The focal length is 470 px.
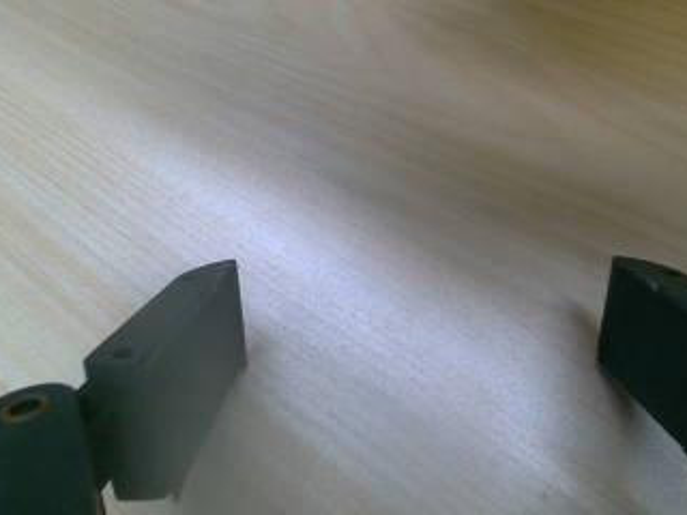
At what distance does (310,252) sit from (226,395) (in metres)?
0.038

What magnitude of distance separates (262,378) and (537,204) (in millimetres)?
80

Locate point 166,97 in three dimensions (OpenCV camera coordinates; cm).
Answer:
(-5.4, -4.9, 14.6)

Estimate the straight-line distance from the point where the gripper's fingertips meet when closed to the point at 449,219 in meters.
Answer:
0.020

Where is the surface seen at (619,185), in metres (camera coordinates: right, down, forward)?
(0.073, -0.019, 0.118)

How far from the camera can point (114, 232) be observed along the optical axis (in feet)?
0.404

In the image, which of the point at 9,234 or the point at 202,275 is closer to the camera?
the point at 202,275

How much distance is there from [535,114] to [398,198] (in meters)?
0.051

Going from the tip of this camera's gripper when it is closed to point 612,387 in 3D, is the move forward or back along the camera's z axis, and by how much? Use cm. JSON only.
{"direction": "back", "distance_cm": 1.7}

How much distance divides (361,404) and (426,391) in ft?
0.045

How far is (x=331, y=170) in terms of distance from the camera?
0.419 ft

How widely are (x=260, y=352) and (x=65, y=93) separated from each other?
0.356ft

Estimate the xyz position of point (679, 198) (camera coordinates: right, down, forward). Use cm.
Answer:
(8.8, -1.5, 11.5)

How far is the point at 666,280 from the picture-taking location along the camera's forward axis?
0.238ft

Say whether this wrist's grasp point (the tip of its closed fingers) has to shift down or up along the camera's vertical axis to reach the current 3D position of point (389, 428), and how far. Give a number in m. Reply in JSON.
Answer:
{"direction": "down", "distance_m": 0.028}

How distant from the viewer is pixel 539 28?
0.150m

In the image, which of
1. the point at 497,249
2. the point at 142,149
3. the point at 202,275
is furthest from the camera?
the point at 142,149

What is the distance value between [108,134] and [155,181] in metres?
0.025

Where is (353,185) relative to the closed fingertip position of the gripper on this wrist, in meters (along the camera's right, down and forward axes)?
(-0.015, -0.026, 0.013)

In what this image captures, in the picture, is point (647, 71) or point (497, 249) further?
point (647, 71)

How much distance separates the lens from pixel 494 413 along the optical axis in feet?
0.309

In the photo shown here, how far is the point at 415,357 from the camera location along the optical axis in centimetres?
10.1

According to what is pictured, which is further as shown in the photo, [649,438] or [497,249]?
[497,249]

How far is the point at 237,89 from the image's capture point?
0.146m

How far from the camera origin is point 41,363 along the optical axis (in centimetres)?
10.8

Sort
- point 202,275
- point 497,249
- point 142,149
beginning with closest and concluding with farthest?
point 202,275 → point 497,249 → point 142,149

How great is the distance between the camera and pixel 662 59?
5.50 inches
